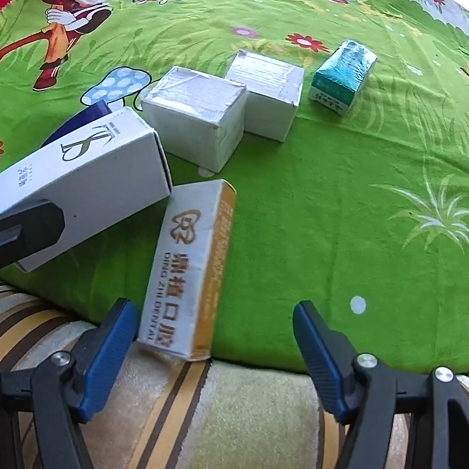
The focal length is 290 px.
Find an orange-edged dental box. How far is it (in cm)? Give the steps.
Pixel: (193, 269)
Edges: (153, 261), (223, 273)
Size in pixels = sqrt((223 - 153)**2 + (273 - 261)**2) = 71 px
Real size ~ 3.1 cm
Distance = focal length * real size / size in pixels = 290 * 3.1 / 71 = 12.7 cm
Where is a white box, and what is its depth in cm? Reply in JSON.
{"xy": [82, 177], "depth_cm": 10.3}
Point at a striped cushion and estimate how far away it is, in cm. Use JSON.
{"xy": [211, 430], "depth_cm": 8.2}
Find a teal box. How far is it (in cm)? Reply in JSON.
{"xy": [343, 77], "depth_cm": 15.8}
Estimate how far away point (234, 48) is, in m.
0.205
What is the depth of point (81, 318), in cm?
13.6
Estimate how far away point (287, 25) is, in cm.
22.5
